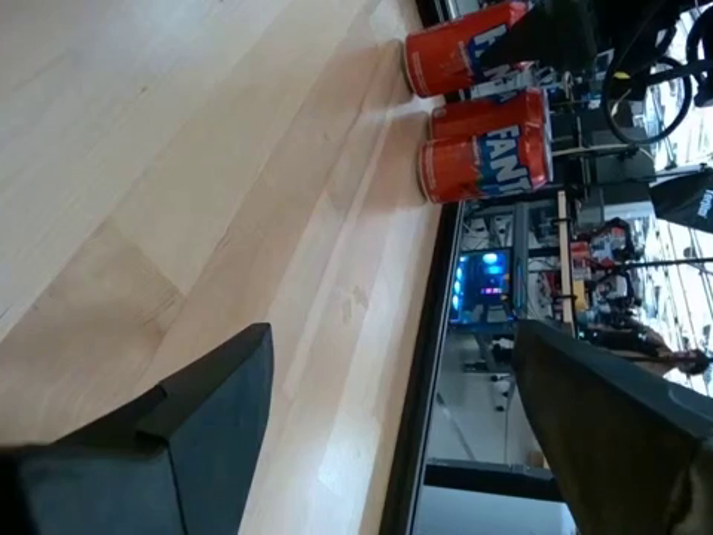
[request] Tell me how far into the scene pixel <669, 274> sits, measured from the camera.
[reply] 351.4 centimetres.
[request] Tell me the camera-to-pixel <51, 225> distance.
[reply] 15.7 centimetres.
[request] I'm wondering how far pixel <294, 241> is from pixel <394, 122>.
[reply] 22.3 centimetres.
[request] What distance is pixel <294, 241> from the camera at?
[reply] 29.2 centimetres.
